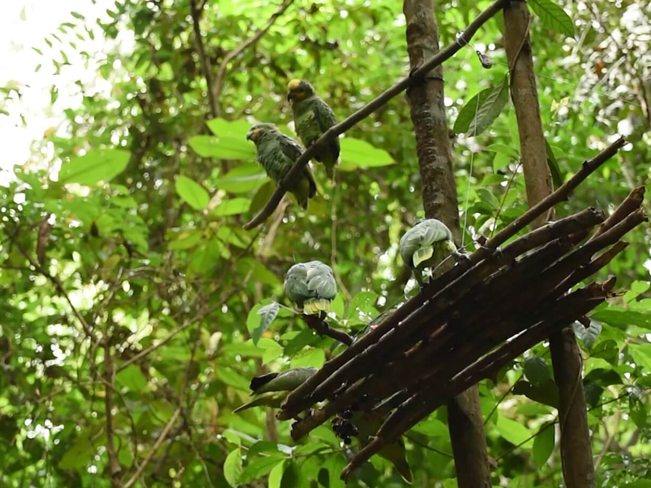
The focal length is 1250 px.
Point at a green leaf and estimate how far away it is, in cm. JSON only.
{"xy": [627, 319], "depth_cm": 330.2}
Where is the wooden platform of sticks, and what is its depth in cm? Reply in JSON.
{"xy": [472, 320], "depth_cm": 294.0}
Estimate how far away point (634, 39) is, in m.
5.78
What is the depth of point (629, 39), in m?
5.89
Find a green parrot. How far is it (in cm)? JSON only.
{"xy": [314, 121], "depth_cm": 383.6}
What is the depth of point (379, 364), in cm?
301.3
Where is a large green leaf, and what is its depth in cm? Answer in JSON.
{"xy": [94, 166], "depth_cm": 457.3}
